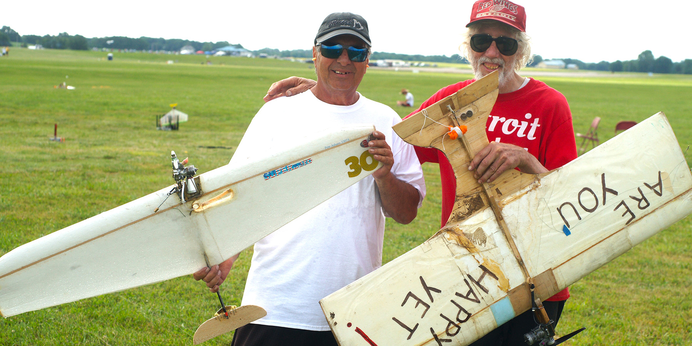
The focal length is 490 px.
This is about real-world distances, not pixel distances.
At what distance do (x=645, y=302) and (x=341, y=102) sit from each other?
4.52m

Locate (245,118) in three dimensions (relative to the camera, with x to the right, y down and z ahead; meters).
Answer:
(-3.88, -2.08, 18.97)

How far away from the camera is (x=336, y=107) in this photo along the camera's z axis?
96.8 inches

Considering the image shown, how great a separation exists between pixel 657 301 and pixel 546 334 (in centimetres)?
392

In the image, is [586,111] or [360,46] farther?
[586,111]

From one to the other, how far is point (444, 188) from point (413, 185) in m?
0.34

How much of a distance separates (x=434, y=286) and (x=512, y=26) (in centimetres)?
139

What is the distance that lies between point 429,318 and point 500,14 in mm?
1550

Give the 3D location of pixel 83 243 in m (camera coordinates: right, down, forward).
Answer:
(-1.07, 0.29, 2.00)

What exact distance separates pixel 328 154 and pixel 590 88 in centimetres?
5432

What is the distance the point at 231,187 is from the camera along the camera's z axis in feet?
7.18

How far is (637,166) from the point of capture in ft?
7.31

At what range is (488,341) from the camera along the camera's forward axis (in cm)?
251

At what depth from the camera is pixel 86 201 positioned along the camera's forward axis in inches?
301

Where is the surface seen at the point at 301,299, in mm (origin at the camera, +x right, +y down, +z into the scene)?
(-207, 591, 2293)

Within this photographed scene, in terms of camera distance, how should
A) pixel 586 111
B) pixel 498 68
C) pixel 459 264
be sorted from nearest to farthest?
pixel 459 264 → pixel 498 68 → pixel 586 111

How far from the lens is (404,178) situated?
249 centimetres

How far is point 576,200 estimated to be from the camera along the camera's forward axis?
221 centimetres

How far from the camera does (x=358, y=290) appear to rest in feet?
6.80

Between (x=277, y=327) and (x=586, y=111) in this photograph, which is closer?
(x=277, y=327)

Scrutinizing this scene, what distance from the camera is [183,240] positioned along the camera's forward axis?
2.16 m

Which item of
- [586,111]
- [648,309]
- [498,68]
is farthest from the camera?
[586,111]

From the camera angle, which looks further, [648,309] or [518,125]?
[648,309]
